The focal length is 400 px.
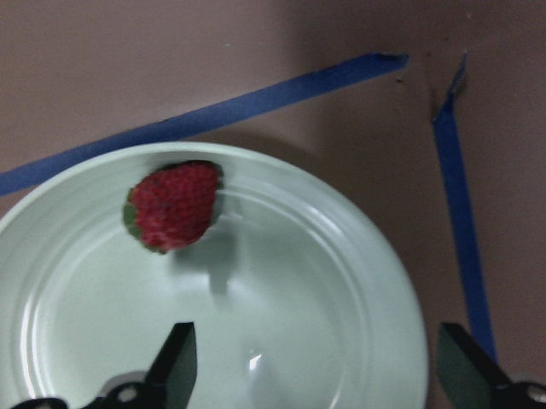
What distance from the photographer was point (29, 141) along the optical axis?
0.564 ft

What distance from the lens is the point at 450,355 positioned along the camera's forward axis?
4.86 inches

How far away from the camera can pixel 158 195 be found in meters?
0.152

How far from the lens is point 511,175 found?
0.180 m

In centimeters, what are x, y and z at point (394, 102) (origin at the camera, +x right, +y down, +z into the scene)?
(4.9, -4.4, 17.2)

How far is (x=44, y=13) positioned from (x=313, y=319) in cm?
17.6

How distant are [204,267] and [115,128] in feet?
0.239

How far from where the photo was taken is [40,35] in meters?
0.162

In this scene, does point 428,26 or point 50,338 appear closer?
point 428,26

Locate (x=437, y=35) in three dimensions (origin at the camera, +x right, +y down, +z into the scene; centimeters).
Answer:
(6.5, -7.1, 16.6)

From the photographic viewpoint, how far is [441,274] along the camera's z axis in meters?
0.192

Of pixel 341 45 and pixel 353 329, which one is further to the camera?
pixel 353 329

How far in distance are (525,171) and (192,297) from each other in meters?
0.163

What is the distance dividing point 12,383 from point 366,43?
0.721 feet

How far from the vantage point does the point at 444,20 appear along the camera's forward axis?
16.5cm

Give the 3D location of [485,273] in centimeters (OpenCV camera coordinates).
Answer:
(9.9, 3.4, 19.2)

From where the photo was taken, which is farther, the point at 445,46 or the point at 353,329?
the point at 353,329

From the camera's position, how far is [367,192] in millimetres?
180

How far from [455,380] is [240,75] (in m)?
0.137

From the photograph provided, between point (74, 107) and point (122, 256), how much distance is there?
0.068m

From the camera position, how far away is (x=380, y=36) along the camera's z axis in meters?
0.166
